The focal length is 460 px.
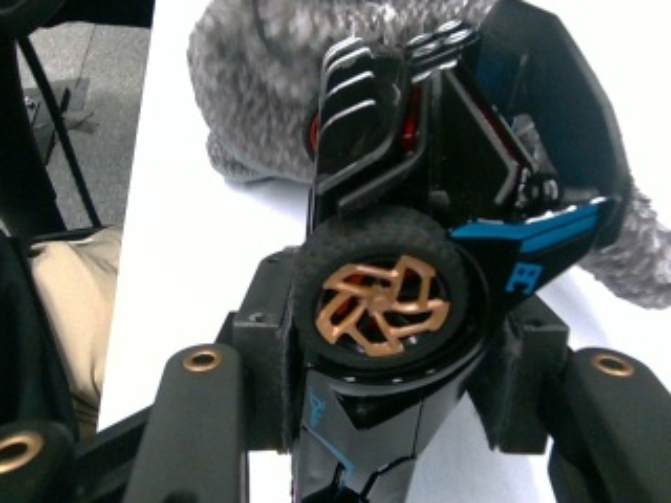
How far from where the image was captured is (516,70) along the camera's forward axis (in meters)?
0.079

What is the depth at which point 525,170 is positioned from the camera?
6.9 cm

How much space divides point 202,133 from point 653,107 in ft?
0.868

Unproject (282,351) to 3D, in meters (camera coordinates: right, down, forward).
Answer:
(-0.009, 0.017, 0.077)

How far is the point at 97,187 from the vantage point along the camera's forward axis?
1.083m

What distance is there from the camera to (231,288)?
0.203 metres

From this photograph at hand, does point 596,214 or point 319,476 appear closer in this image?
point 596,214

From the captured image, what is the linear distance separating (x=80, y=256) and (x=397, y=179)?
1.016 feet

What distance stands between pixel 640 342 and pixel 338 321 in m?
0.173

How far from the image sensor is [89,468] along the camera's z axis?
0.063m

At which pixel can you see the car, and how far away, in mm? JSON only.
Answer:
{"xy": [477, 135], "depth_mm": 70}

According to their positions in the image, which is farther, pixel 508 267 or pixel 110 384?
pixel 110 384

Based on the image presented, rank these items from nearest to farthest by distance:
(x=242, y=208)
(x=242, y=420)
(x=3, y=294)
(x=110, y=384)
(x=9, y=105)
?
(x=242, y=420), (x=110, y=384), (x=242, y=208), (x=3, y=294), (x=9, y=105)

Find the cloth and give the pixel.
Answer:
(256, 72)

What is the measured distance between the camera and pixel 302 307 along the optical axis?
0.075m

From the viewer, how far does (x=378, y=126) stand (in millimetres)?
73

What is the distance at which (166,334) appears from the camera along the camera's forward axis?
19.2 centimetres

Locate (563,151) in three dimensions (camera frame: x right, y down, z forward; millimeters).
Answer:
(38, -16, 75)

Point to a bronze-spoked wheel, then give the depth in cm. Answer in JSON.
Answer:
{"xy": [382, 304], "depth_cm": 7.4}

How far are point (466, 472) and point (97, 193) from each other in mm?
1117
